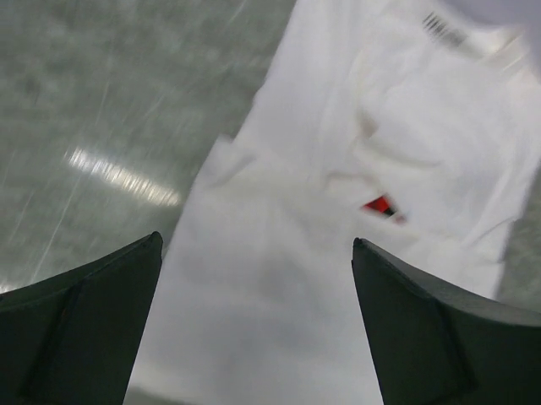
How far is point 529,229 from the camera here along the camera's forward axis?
0.389 meters

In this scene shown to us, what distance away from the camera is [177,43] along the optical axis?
270 mm

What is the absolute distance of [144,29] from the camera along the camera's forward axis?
26.2 centimetres

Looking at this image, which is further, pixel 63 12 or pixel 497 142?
pixel 497 142

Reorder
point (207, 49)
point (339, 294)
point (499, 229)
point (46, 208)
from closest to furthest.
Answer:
point (46, 208) → point (207, 49) → point (339, 294) → point (499, 229)

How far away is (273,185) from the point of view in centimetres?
28.8

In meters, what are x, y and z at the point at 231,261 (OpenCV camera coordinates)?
(-0.031, 0.047, 0.273)

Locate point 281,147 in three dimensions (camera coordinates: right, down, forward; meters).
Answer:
(0.010, -0.051, 0.293)

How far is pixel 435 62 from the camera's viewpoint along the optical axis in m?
0.358

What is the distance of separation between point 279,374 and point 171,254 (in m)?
0.138

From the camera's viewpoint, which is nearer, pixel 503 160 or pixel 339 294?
pixel 339 294

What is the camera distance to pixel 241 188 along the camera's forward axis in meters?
0.279

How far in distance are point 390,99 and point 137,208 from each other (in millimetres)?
263

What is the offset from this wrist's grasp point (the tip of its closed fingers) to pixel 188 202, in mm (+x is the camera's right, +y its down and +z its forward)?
(-59, -19, 116)

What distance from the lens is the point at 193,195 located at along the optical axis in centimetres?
26.7

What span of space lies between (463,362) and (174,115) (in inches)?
9.99

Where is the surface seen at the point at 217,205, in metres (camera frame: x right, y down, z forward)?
(-0.042, 0.001, 0.272)

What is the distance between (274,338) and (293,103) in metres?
0.208

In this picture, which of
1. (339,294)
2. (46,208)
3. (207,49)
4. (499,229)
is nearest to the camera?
(46,208)

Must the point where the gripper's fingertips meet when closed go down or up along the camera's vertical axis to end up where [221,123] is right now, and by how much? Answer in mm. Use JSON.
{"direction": "up", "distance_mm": 86}

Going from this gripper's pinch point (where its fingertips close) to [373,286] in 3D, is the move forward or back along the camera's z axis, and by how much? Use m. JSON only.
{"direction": "back", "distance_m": 0.030}

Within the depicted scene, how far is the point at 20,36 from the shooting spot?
23.4cm

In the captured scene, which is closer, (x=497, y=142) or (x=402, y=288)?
(x=402, y=288)

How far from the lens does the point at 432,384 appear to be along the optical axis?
7.7cm

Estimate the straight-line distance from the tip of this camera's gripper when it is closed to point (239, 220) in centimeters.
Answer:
12.9

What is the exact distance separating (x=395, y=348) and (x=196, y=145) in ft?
0.712

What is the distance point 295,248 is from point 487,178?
24.8 cm
